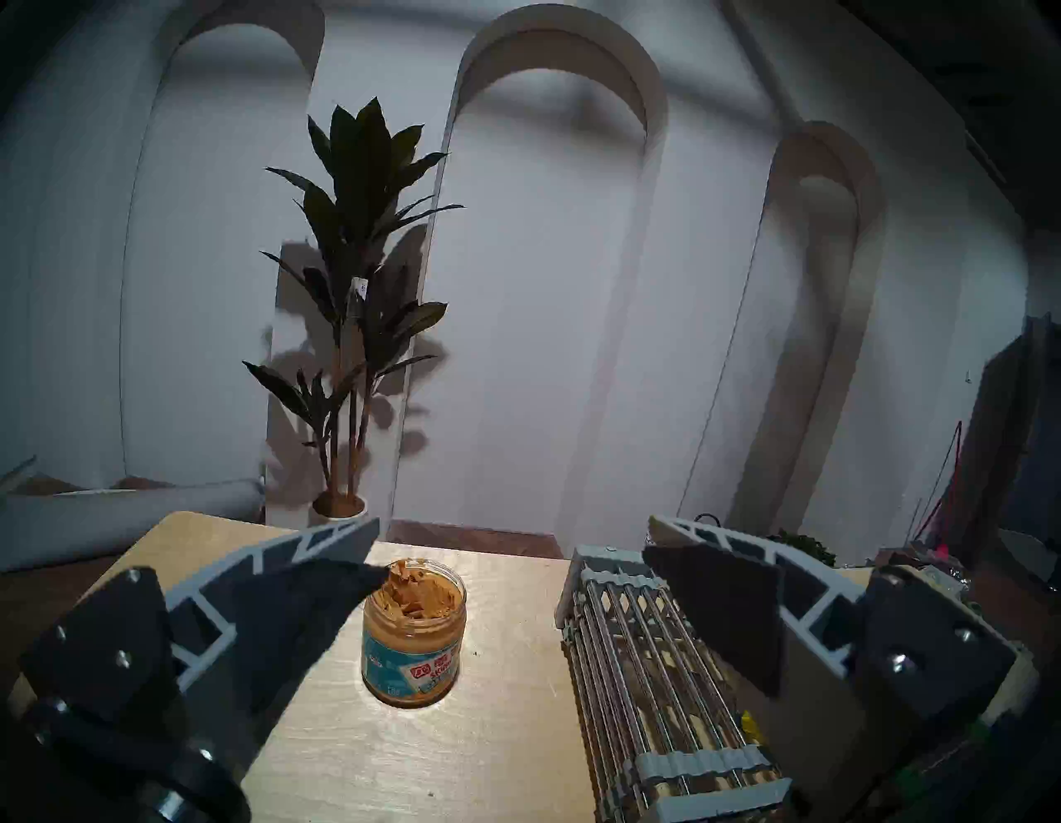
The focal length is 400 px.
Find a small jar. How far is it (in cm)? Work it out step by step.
Location: (410, 656)
Endpoints: (362, 630), (462, 635)
Apparent size = sqrt((462 - 362)^2 + (635 - 630)^2) = 100 px
Actual size ≈ 7.0 cm
Depth = focal length * actual size / apparent size = 400 * 7.0 / 100 = 28.0 cm
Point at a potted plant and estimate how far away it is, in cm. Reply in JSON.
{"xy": [370, 164], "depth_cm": 103.1}
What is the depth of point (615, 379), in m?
1.628
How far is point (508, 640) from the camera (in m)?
0.358
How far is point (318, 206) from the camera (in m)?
1.065
